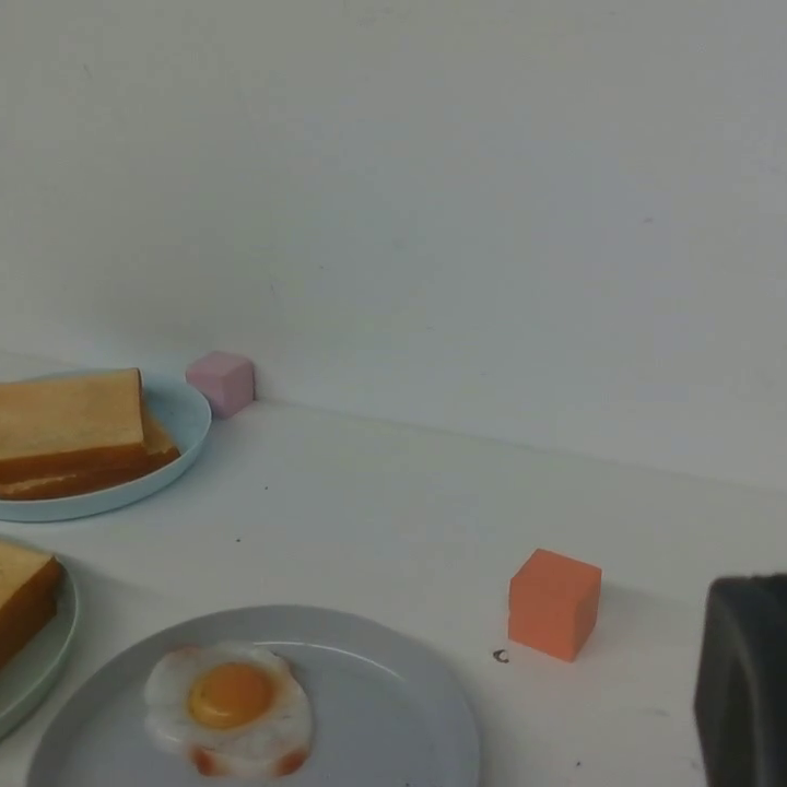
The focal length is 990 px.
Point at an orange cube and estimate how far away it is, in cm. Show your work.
Position in the image: (553, 605)
Edges: (536, 650), (568, 557)
Span in pixels = sqrt((568 - 536)^2 + (650 - 557)^2) = 98 px
True span: about 4.9 cm
Distance = focal length * true span / span in pixels = 990 * 4.9 / 98 = 49.5 cm
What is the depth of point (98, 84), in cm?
68.1
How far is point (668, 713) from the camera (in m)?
0.456
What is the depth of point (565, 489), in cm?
63.1
